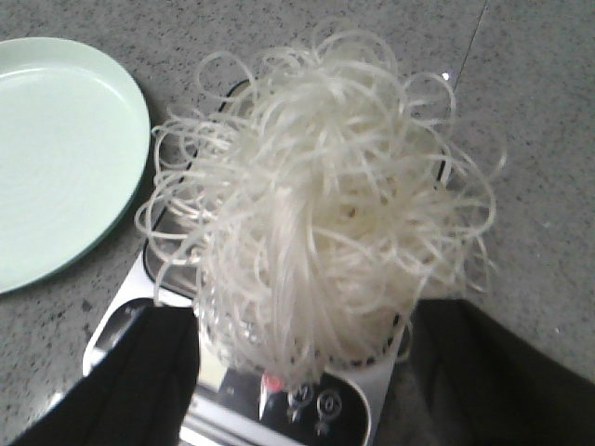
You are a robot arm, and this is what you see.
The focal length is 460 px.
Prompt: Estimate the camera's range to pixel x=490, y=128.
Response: In camera coordinates, pixel x=490, y=128 has a depth of 314 millimetres.

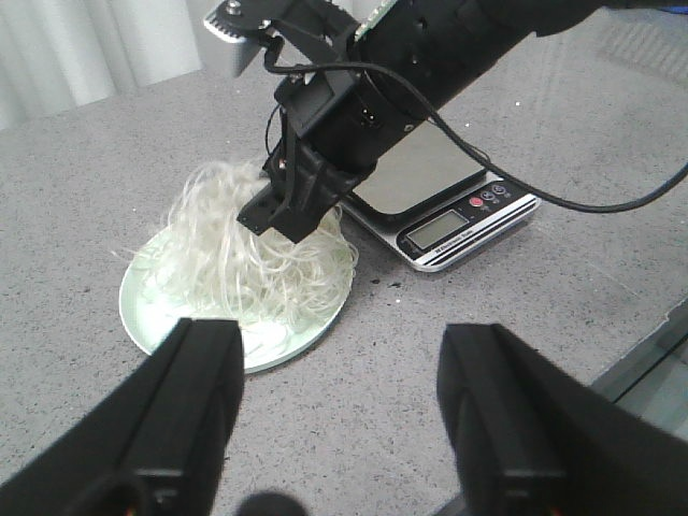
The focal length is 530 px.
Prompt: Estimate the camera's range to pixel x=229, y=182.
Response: In camera coordinates, pixel x=229, y=182 has a depth of 395 millimetres.

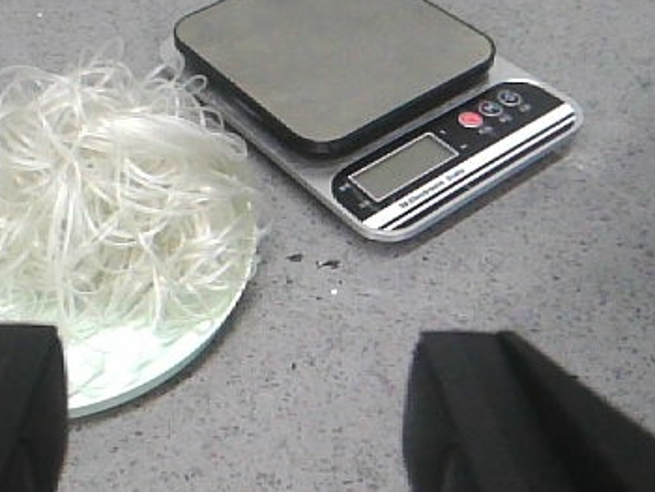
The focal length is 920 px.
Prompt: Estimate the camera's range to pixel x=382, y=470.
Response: In camera coordinates, pixel x=382, y=470 has a depth of 364 millimetres.

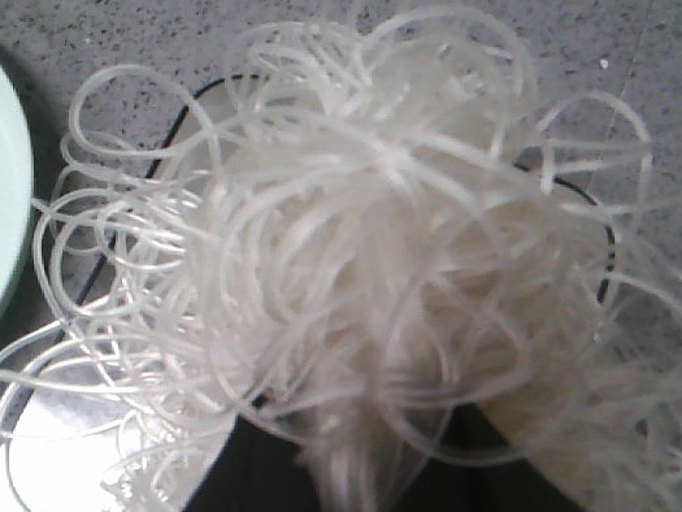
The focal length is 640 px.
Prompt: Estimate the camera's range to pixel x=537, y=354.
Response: In camera coordinates, pixel x=537, y=354 has a depth of 123 millimetres.

